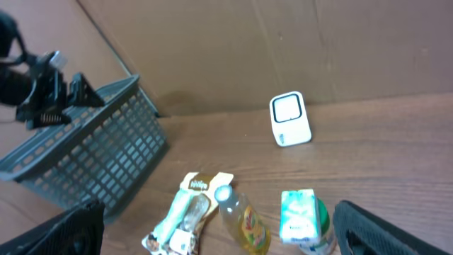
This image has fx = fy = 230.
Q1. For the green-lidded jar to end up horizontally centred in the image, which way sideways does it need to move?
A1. Left.

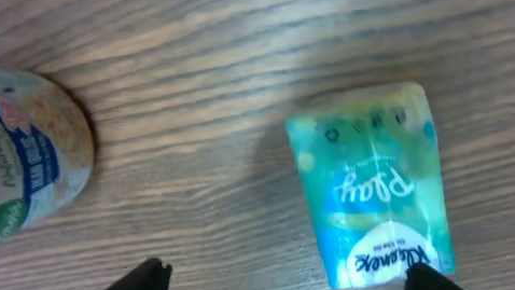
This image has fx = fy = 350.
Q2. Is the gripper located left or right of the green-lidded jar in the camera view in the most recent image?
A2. Right.

